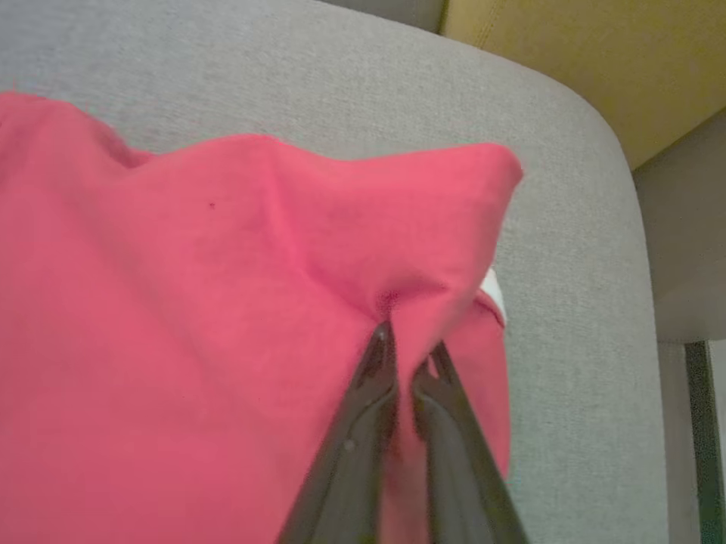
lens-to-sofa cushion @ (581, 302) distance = 8.6 inches
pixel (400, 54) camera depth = 10.6 inches
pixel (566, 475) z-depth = 6.8 inches
